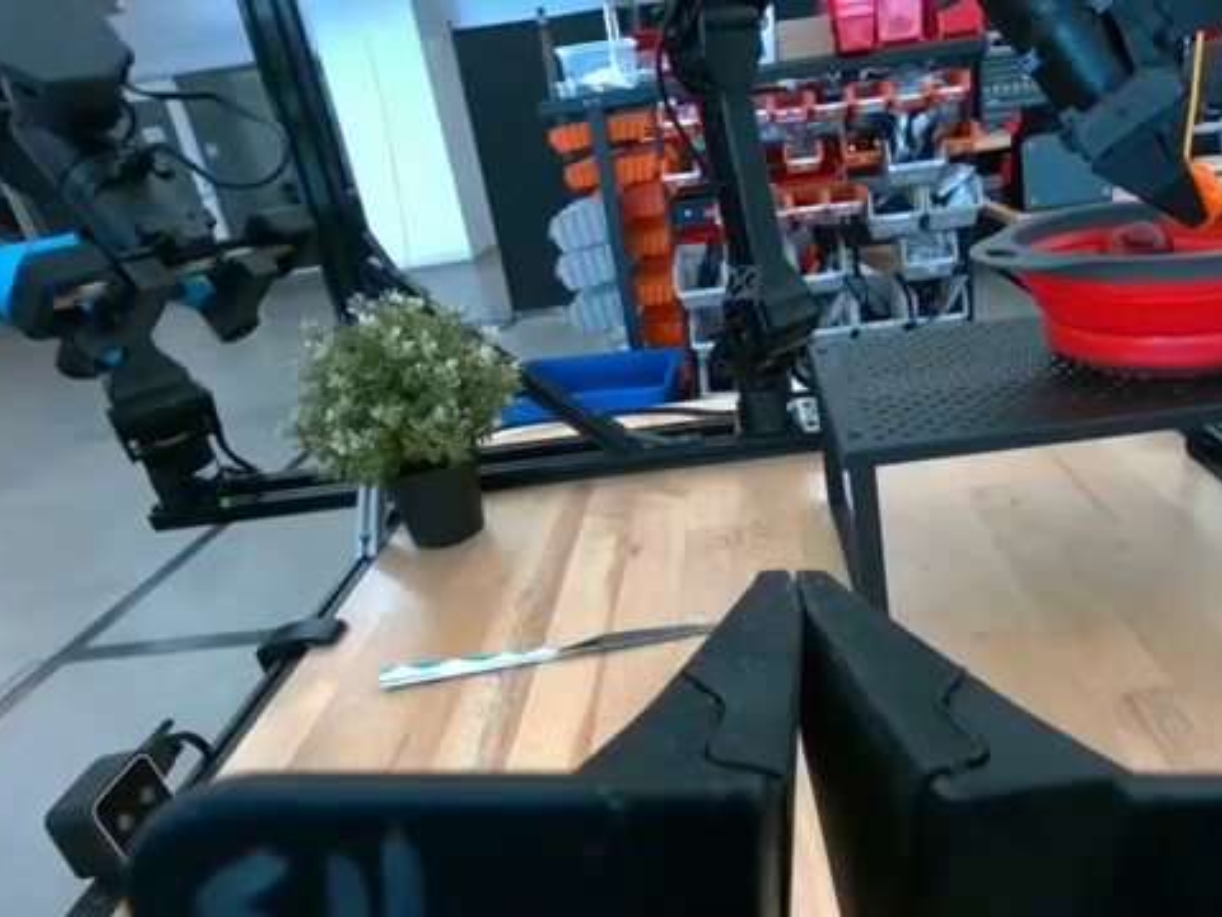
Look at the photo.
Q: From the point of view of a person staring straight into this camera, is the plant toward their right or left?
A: right
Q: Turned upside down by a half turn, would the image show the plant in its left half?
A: no
